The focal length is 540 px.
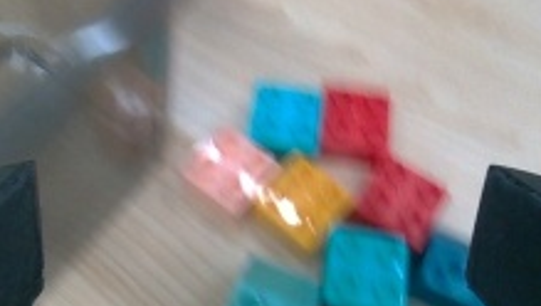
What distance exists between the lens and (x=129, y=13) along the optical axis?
0.13 m

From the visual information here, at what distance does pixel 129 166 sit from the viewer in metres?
0.25

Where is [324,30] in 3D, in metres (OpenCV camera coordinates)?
(0.028, -0.066, 0.301)

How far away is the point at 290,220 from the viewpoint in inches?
8.98

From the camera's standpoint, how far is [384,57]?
0.969 ft

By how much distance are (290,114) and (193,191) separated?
5.7 cm

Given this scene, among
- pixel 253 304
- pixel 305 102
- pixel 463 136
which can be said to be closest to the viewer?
pixel 253 304

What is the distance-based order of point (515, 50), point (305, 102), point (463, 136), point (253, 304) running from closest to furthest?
point (253, 304)
point (305, 102)
point (463, 136)
point (515, 50)

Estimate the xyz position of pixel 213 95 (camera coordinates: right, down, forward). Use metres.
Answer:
(-0.030, -0.030, 0.275)

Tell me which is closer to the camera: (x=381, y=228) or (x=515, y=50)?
(x=381, y=228)

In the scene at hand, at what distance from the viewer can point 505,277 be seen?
0.10 m

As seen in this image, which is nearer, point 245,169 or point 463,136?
point 245,169

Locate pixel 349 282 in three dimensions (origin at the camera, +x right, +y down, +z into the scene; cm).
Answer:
(3.1, 5.2, 21.7)

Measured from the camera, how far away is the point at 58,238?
231 millimetres

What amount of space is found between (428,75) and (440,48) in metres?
0.02

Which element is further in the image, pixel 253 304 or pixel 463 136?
pixel 463 136

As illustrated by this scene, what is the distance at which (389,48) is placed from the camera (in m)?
0.30

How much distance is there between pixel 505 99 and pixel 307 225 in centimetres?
13.4

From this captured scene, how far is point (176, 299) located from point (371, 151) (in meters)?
0.11

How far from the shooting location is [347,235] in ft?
0.74

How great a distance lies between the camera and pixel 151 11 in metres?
0.14

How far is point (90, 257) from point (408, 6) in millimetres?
219

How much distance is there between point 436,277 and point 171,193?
11.8cm
